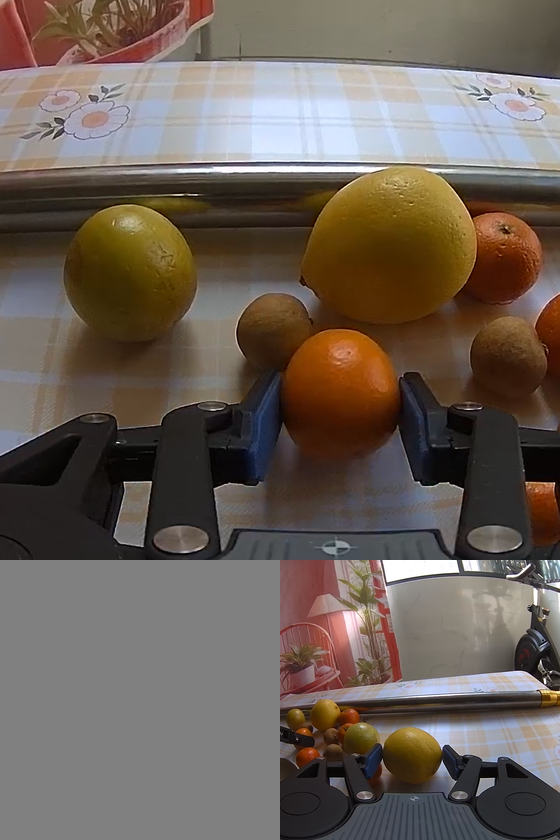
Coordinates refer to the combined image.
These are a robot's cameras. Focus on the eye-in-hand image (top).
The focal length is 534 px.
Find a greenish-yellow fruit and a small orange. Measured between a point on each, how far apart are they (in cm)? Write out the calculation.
Greenish-yellow fruit: at (131, 274), depth ≈ 16.4 cm
Small orange: at (341, 388), depth ≈ 13.4 cm
Difference across the image ≈ 7.3 cm
Depth difference = 16.4 - 13.4 = 3.0 cm
Distance = sqrt(difference across the image^2 + depth difference^2) = sqrt(7.3^2 + 3.0^2) = 7.9 cm
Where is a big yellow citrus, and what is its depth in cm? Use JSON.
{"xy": [390, 246], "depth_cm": 17.5}
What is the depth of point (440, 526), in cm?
15.4
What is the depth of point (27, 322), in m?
0.184
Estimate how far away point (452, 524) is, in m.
0.155
